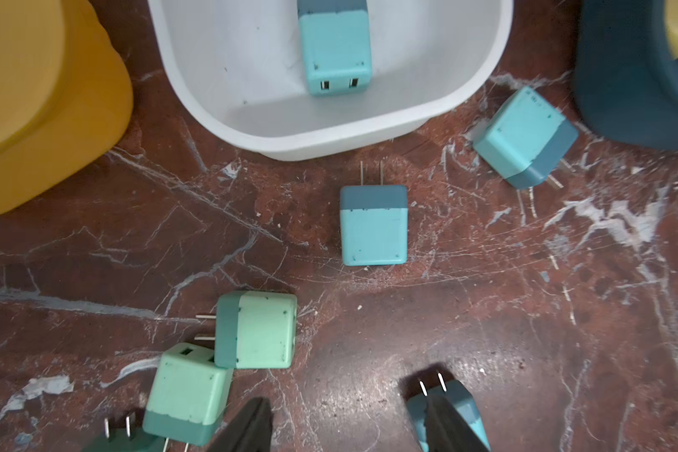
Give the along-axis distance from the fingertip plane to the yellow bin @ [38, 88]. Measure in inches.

3.0 in

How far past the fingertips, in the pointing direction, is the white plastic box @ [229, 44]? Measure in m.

0.161 m

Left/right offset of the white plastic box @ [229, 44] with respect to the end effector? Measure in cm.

left: 7.7 cm

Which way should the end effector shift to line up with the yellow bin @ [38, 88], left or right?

left

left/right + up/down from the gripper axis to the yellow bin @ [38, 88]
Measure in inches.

left: 5.3 in; up: 3.6 in

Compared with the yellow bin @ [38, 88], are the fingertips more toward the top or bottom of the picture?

bottom

